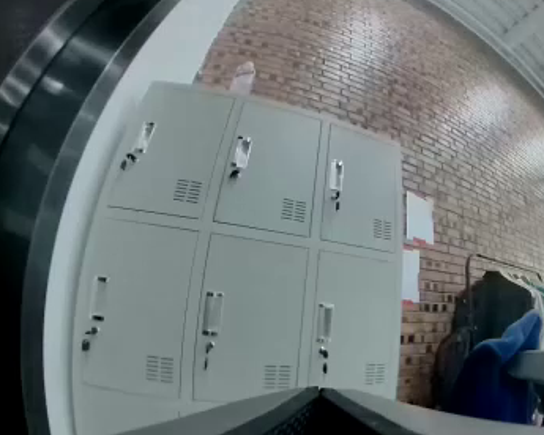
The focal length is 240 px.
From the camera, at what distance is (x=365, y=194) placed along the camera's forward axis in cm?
72.6

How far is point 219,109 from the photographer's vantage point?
29.31 inches

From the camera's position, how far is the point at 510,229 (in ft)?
4.567

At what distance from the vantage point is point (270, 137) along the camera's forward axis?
0.736m

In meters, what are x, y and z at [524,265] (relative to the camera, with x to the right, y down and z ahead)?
(2.154, 0.312, 1.319)

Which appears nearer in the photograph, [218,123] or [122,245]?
[122,245]

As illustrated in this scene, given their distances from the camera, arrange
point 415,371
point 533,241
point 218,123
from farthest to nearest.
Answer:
point 533,241 > point 415,371 > point 218,123

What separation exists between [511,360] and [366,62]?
207.1 centimetres

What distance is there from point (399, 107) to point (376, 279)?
144.4 cm

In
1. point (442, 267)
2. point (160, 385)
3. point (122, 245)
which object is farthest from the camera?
point (442, 267)

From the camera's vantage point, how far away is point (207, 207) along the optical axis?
2.087 ft

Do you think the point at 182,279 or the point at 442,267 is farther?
the point at 442,267

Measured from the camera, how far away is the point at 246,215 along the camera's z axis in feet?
2.116

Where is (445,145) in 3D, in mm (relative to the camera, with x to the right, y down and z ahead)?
(1251, -600, 1492)

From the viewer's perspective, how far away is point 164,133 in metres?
0.693

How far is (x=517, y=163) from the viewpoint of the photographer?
1.733 metres

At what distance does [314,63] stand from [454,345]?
72.86 inches

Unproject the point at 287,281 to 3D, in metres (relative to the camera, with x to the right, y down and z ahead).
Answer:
(0.038, 0.164, 0.600)

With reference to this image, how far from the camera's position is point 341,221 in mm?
680

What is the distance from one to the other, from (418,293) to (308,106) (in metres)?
1.234

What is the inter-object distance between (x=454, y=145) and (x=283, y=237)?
1747 millimetres

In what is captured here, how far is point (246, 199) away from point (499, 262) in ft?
4.857

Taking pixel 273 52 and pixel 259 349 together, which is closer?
pixel 259 349
